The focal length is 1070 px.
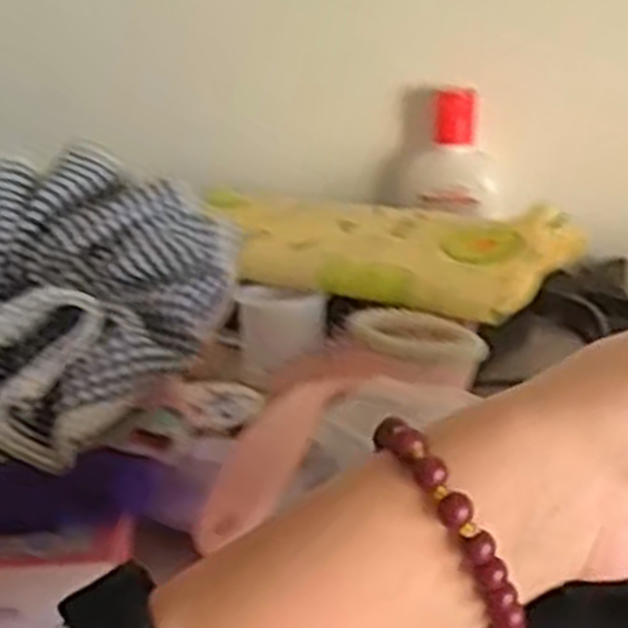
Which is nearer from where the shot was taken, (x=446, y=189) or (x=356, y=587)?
(x=356, y=587)

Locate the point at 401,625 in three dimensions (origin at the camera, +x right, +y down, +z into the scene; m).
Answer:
(0.020, 0.070, 0.237)

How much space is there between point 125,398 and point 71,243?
81 mm

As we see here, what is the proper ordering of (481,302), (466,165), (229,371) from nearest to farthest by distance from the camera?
(481,302), (229,371), (466,165)

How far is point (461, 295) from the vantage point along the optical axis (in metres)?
0.500

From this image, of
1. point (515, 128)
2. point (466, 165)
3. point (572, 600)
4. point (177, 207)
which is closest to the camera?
point (572, 600)

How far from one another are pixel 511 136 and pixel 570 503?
49.1 centimetres

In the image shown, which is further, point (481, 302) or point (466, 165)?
point (466, 165)

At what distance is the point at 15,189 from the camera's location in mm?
410

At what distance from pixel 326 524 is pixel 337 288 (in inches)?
12.01

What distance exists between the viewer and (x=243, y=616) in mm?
230

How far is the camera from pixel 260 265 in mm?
557

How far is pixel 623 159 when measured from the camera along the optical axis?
2.232 ft

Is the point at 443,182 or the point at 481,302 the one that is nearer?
the point at 481,302

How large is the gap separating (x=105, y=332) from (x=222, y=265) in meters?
0.061

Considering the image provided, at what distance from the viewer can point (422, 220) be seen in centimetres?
58.7

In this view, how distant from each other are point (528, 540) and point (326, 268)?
321 mm

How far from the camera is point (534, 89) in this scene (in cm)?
69.0

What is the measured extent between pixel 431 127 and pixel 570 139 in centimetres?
10.8

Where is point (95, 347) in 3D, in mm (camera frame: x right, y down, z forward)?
(-67, 10, 329)

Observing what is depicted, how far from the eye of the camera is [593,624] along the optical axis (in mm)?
321

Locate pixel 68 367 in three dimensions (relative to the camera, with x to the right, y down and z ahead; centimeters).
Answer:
(-7.5, 1.6, 32.5)

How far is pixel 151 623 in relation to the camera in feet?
0.756
